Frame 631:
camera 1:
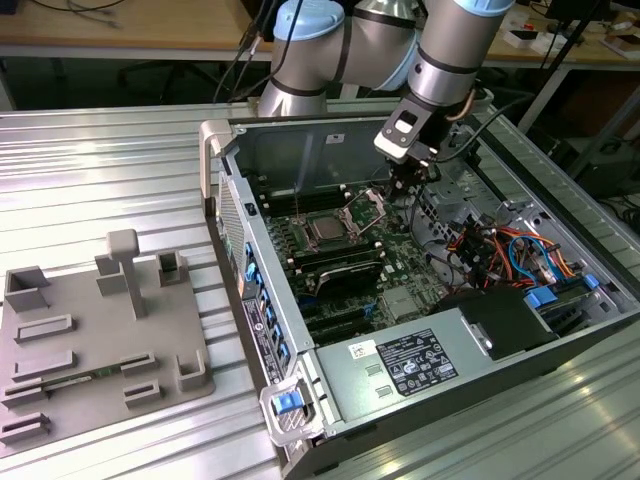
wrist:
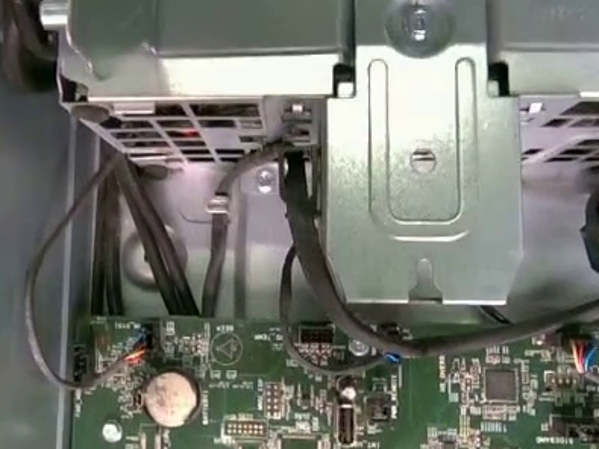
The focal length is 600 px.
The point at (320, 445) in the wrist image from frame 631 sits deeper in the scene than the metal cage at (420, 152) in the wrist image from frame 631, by 3in.
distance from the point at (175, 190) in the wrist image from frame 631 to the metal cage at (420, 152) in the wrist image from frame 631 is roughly 5in
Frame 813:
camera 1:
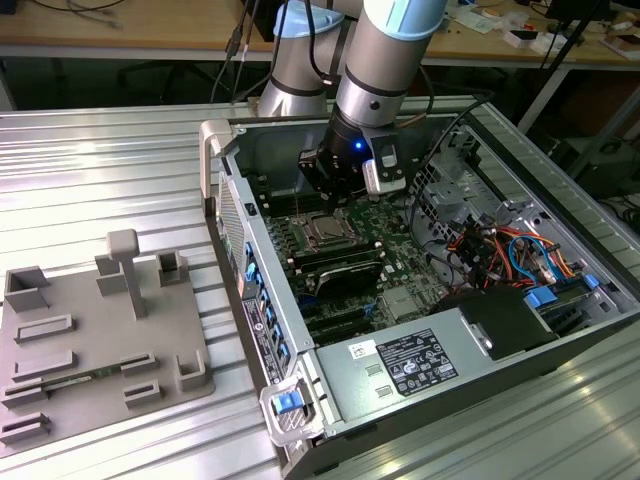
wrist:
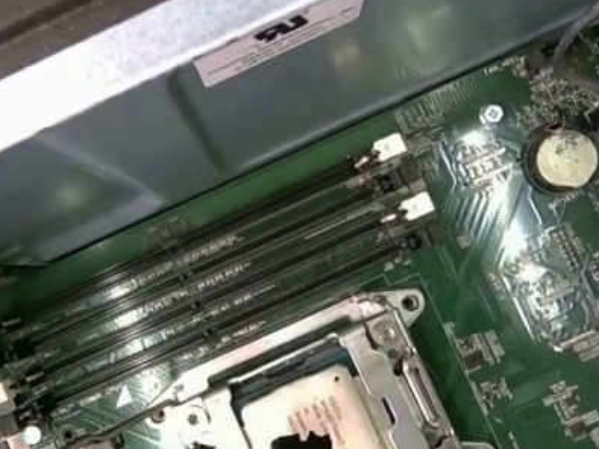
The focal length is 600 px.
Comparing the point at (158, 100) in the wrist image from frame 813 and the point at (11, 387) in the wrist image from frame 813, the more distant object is the point at (11, 387) in the wrist image from frame 813.
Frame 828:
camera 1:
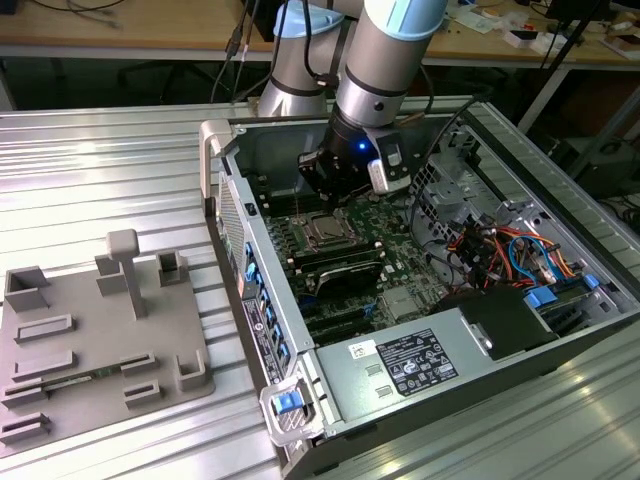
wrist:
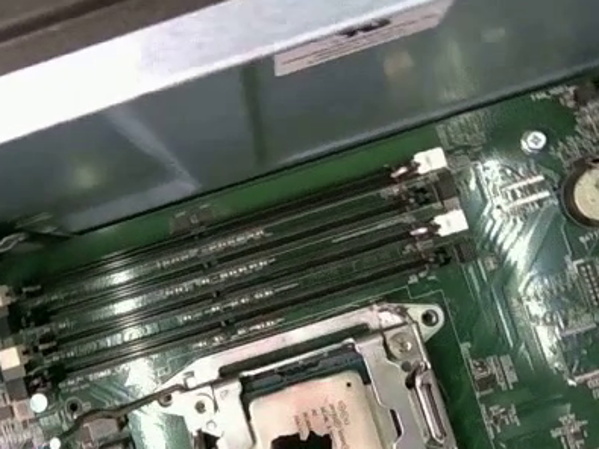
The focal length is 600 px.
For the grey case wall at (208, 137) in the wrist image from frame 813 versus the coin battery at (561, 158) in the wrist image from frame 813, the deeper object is the coin battery.
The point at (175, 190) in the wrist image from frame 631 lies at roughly 10in from the camera.
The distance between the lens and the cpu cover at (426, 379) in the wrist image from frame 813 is 8in.
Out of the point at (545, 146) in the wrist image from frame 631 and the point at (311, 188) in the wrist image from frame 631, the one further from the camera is the point at (545, 146) in the wrist image from frame 631.
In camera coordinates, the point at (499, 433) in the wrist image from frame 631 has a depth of 9in.
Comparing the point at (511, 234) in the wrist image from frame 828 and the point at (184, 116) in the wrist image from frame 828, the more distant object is the point at (511, 234) in the wrist image from frame 828.
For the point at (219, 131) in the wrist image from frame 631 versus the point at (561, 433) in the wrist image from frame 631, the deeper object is the point at (561, 433) in the wrist image from frame 631.
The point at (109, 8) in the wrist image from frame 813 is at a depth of 2in.
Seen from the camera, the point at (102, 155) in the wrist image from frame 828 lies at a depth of 5in.
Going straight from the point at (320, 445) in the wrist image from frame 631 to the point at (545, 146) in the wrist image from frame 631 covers 5in.
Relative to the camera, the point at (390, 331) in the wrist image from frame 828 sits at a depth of 8in.
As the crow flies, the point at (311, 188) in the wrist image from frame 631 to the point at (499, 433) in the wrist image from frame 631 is 5in.
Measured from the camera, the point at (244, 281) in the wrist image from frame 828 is 8in away.
